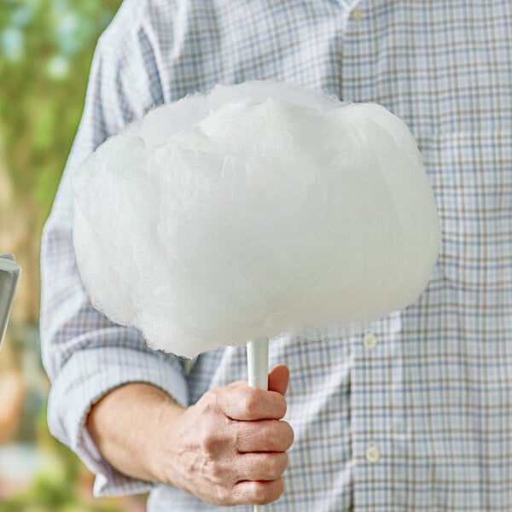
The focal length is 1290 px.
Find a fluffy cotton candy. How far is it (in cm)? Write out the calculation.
Pixel: (255, 217)
Endpoints: (76, 235), (432, 199)
Size in the image = √((432 − 76)² + (235 − 199)²) = 358 px
Real size ≈ 27.0 cm
Depth = focal length × real size ÷ size in the image = 1290 × 27.0 ÷ 358 = 97.3 cm
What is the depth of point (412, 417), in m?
1.32
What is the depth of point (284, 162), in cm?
95.4
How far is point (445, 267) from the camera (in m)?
1.34
